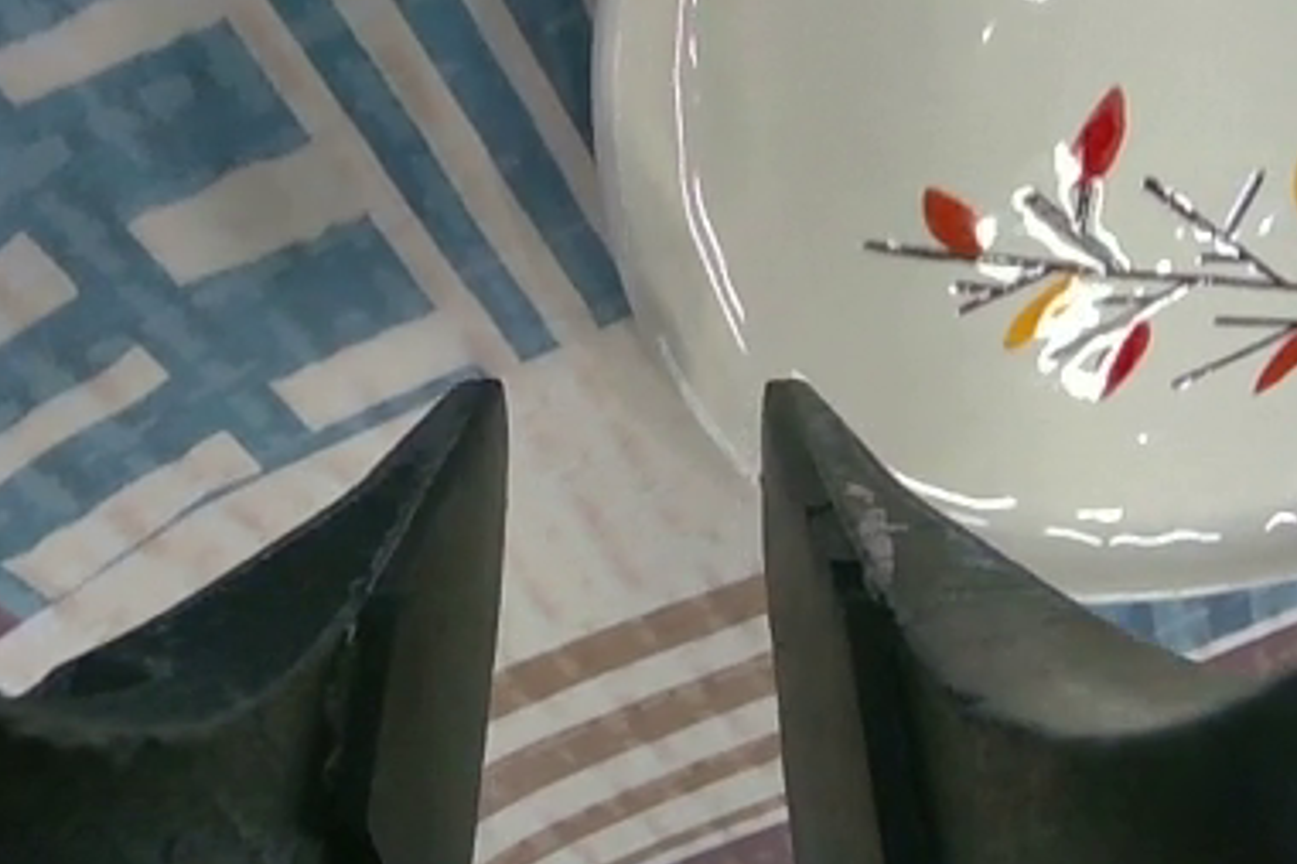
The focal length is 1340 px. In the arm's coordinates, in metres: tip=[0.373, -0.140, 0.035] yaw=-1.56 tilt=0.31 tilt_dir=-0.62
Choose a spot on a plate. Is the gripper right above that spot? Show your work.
Plate: at (1162, 1)
Spot straight below the gripper: (606, 282)
Offset right in the image ~ 0.065 m
Offset up in the image ~ 0.037 m
Image right, in the arm's axes = (cos(yaw), sin(yaw)) = (cos(-1.56), sin(-1.56)) = (0.011, -1.000)
Image up, in the arm's axes = (-sin(yaw), cos(yaw)) = (1.000, 0.011)
Move = offset right * image right + offset up * image up = 0.065 * (0.011, -1.000) + 0.037 * (1.000, 0.011) = (0.038, -0.065) m
New position = tip + move = (0.373, -0.140) + (0.038, -0.065) = (0.411, -0.205) m
Distance to move = sqrt(0.038**2 + (-0.065)**2) = 0.075 m
Lined up (within 0.02 m)? 0.075 >= 0.02, so no
